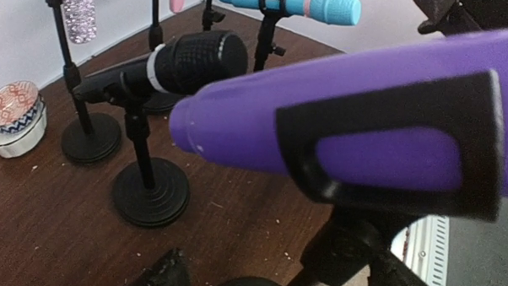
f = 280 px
Prompt: Judging by the camera image, is 'the gripper is not to the right of the black microphone near (200, 59)' false or true?
A) false
B) true
Response: A) false

Prompt: If the photo were cut along a vertical line running between the black microphone near (200, 59) and the blue microphone near (332, 8), which piece would hold the blue microphone near (332, 8), the right or left one?
A) left
B) right
Response: B) right

Prompt: Holding the blue microphone near (332, 8) still, which way must the gripper be shifted, right or left as the camera sees it, to end up at the blue microphone near (332, 8)?
A) left
B) right
Response: B) right

Prompt: Is it correct to say that the blue microphone near (332, 8) sits nearer to the camera than the black microphone near (200, 59)?
A) no
B) yes
Response: A) no

